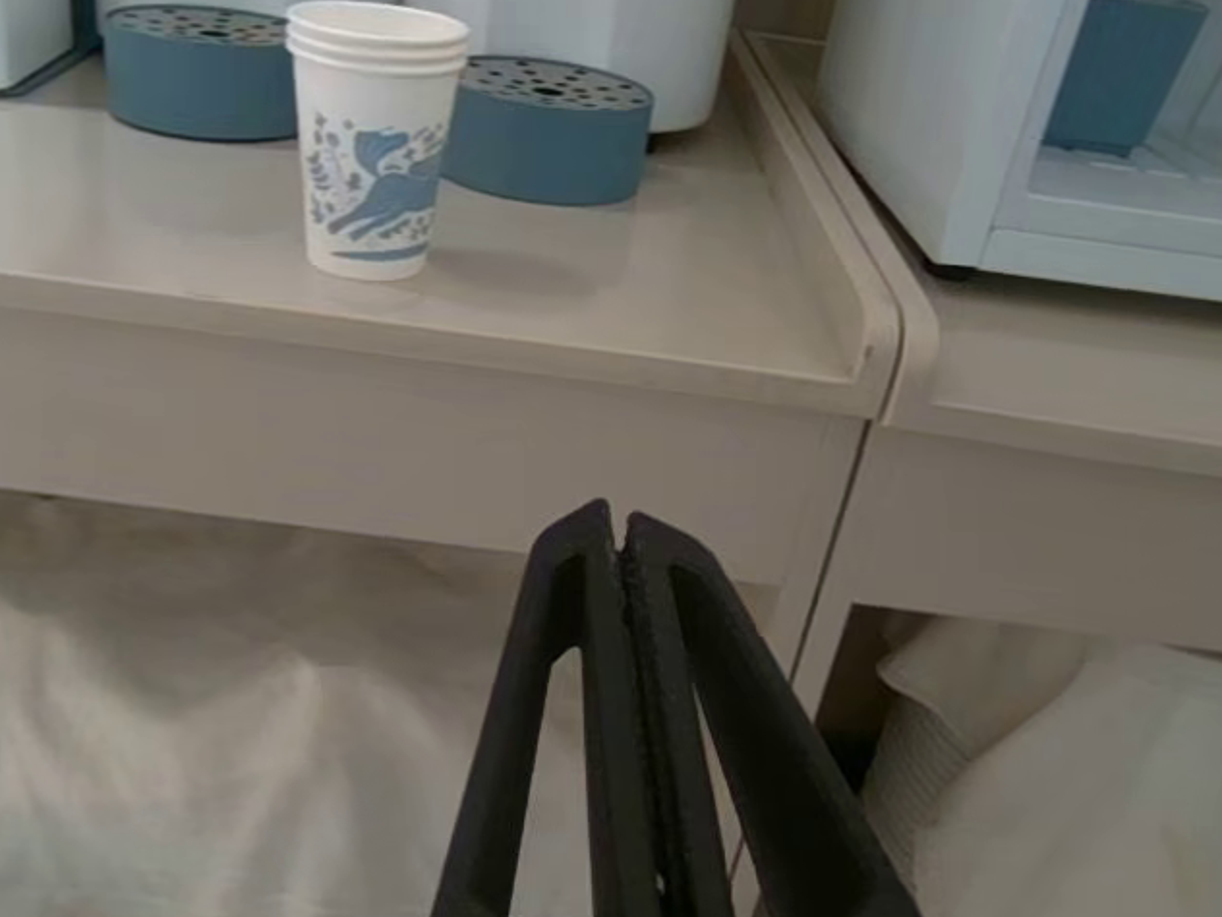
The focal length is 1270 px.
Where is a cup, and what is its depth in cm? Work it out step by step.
Location: (376, 140)
Opposite edges: (377, 4), (377, 281)
Apparent size = 281 - 4 = 277 px
Real size: about 11.4 cm
Distance from the camera = focal length * real size / apparent size = 1270 * 11.4 / 277 = 52.3 cm
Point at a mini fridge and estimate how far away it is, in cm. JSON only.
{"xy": [971, 126], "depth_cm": 58.5}
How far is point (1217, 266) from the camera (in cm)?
61.4
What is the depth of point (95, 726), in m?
0.771
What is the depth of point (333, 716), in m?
0.764
